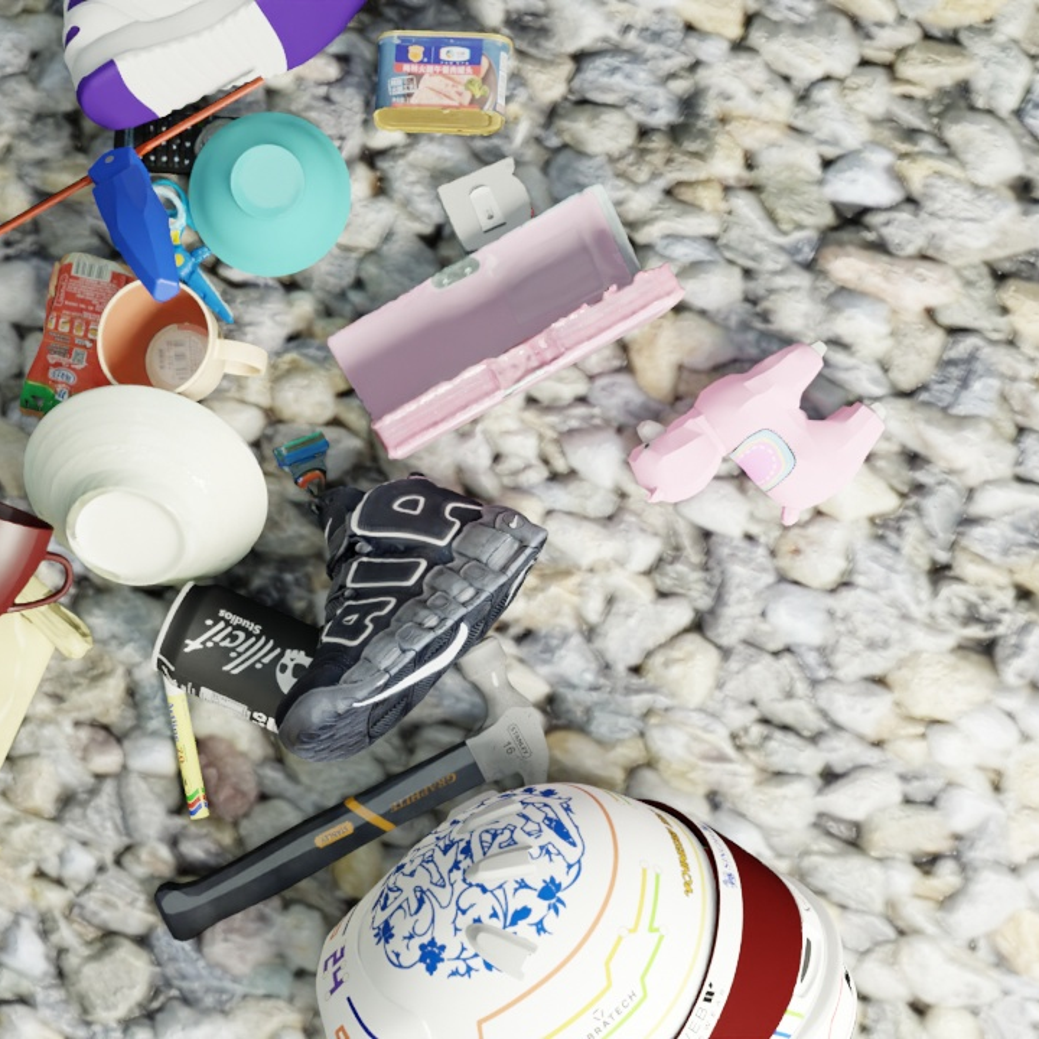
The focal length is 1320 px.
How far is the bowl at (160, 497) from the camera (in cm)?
92.7
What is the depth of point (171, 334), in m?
0.91
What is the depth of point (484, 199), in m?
0.97
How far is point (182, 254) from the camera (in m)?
0.98
